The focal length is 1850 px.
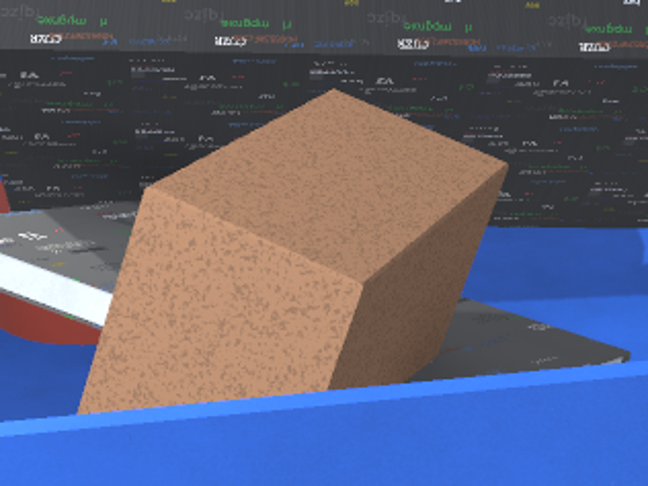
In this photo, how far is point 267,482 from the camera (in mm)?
374

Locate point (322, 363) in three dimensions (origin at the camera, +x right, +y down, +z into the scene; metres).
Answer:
(0.000, 0.030, 0.455)

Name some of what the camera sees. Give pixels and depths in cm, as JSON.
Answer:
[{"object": "box", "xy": [437, 37], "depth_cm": 61.5}]

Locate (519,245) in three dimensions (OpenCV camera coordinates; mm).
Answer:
(90, 1, 855)

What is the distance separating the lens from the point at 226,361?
46.5 cm

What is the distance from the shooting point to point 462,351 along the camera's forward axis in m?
0.604

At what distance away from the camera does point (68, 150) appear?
0.698 metres

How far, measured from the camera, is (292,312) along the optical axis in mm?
455

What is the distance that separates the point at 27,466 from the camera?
1.209 feet

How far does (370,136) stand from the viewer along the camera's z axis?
0.549 meters

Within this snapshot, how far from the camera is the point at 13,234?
637mm
